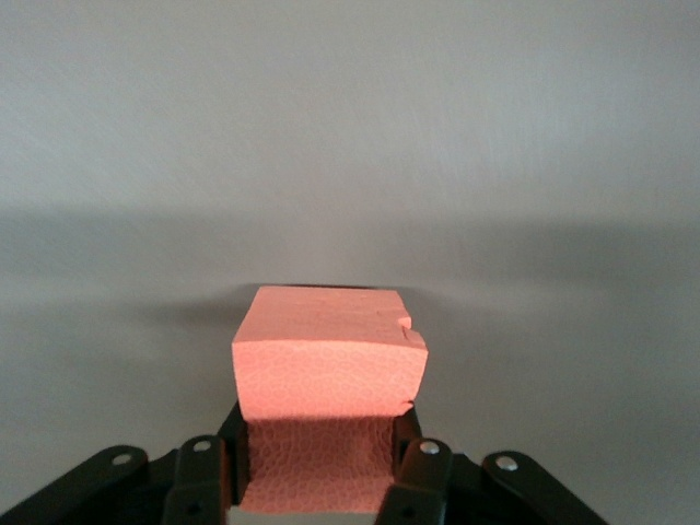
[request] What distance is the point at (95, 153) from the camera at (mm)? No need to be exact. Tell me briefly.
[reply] I'd say 184 millimeters.
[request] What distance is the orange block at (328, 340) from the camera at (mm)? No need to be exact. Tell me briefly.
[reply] I'd say 127 millimeters.
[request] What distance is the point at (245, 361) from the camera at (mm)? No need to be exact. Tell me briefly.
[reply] I'd say 126 millimeters.
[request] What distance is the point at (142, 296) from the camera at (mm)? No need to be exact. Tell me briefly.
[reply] I'd say 196 millimeters.
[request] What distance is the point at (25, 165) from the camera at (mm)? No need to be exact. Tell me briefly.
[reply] I'd say 183 millimeters.
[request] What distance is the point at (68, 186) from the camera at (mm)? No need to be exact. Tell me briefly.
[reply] I'd say 186 millimeters.
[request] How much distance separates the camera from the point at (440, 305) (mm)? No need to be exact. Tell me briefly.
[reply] Looks like 209 millimeters.
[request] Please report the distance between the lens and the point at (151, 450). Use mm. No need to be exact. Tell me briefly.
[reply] It's 207 millimeters away.
